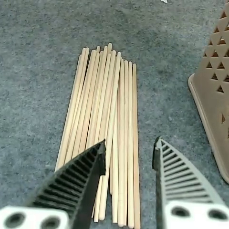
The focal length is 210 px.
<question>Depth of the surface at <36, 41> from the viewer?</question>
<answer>Around 30.8 cm</answer>
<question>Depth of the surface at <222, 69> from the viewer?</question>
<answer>Around 20.1 cm</answer>
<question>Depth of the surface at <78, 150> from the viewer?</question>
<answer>Around 21.8 cm</answer>
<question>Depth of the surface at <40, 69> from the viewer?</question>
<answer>Around 28.1 cm</answer>
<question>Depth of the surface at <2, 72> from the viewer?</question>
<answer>Around 27.9 cm</answer>
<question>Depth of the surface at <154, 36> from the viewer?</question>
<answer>Around 31.4 cm</answer>
